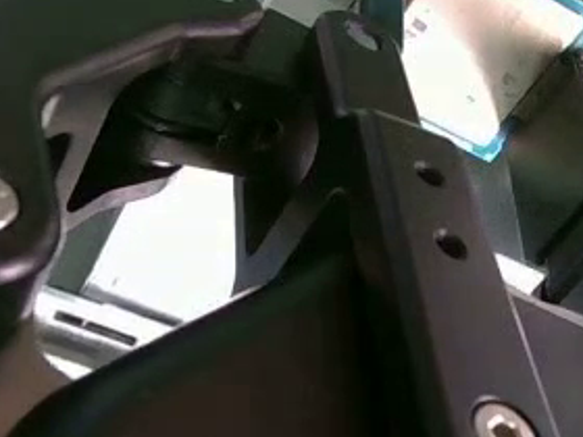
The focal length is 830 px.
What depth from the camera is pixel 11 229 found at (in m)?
0.070

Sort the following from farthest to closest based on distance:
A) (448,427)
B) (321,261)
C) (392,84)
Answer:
1. (392,84)
2. (321,261)
3. (448,427)

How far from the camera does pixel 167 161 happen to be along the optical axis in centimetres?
11.1

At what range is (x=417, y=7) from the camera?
0.146 m

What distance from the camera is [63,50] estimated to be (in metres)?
0.089

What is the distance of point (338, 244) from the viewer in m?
0.094

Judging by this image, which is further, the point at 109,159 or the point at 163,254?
the point at 163,254

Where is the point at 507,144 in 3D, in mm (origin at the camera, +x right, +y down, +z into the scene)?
(43, -15, 161)

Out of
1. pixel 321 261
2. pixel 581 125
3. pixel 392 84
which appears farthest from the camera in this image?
pixel 581 125

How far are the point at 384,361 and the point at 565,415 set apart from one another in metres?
0.021

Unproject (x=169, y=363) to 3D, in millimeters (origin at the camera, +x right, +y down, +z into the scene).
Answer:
(-10, 12, 69)

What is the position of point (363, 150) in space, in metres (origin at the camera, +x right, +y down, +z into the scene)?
(0.008, -0.008, 0.092)

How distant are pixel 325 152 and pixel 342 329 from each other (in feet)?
0.095

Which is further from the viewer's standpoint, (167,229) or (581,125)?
(167,229)

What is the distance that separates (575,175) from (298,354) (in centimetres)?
7.9

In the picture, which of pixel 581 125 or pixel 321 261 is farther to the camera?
pixel 581 125

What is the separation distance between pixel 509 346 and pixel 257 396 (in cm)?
2.4

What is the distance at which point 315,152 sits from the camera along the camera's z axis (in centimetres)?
10.4

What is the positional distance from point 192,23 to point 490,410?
60 millimetres

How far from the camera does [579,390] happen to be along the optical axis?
0.085 m

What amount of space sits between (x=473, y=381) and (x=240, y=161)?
56 millimetres

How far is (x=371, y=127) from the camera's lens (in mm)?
95

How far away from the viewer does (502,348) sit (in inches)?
2.96
